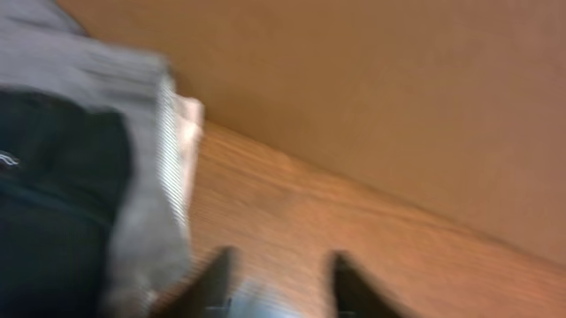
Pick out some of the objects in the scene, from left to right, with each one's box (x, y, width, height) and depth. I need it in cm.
black cloth: [0, 90, 132, 228]; 16.0 cm
gray fabric bag: [0, 0, 190, 317]; 19.4 cm

